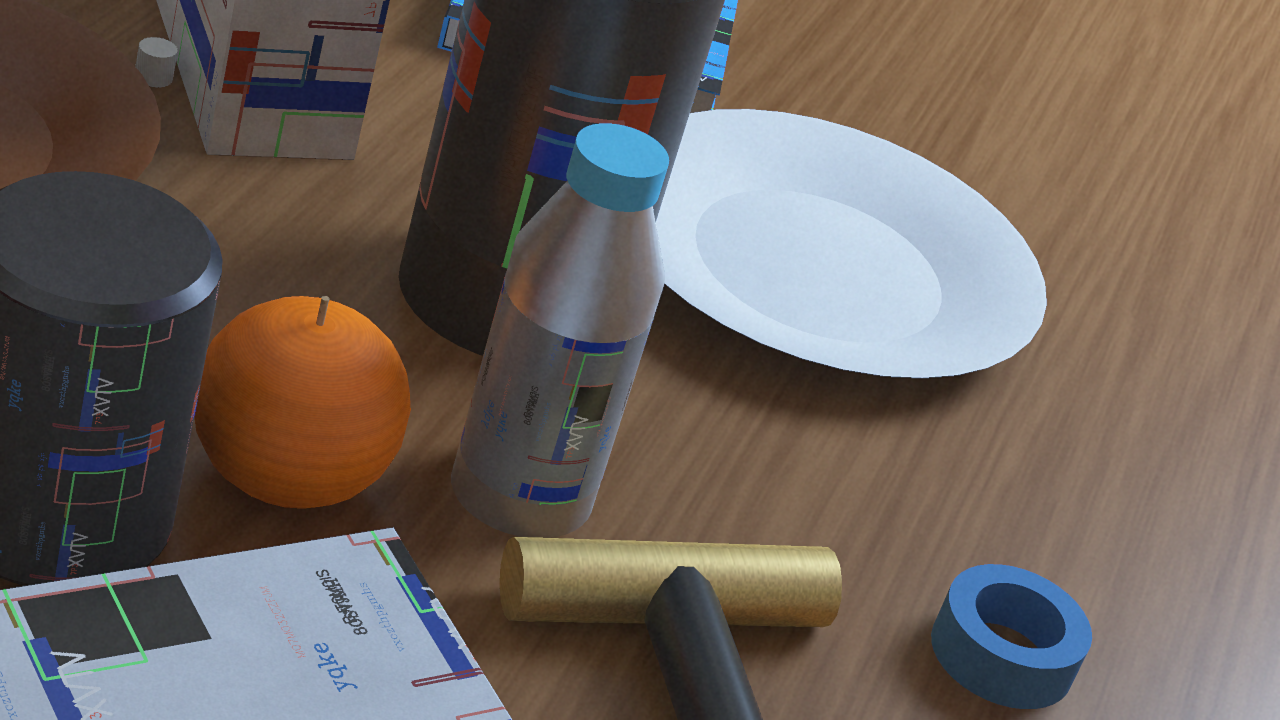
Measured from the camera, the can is 70.9 cm away.
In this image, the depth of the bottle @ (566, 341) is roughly 79.1 cm.
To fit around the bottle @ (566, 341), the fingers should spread 4.9 cm.
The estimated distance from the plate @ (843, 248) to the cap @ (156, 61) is 28.8 cm.
